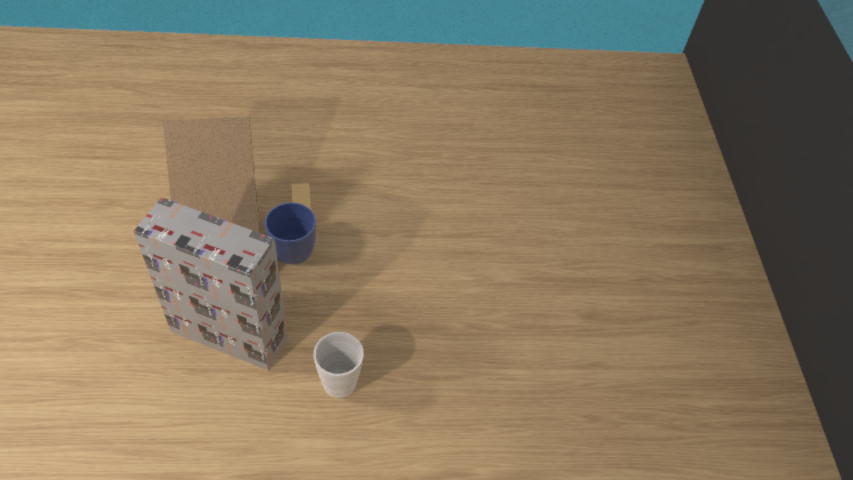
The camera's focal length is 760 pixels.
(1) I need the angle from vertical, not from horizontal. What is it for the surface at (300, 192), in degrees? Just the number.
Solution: 90
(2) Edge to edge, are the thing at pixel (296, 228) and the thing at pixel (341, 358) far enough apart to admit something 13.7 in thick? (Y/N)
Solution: N
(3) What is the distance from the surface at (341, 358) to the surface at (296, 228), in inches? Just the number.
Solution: 9.9
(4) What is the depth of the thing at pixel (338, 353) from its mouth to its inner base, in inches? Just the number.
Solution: 3.2
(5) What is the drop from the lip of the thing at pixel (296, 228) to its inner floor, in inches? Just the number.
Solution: 2.6
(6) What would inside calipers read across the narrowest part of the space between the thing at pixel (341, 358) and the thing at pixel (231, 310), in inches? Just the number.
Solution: 2.6
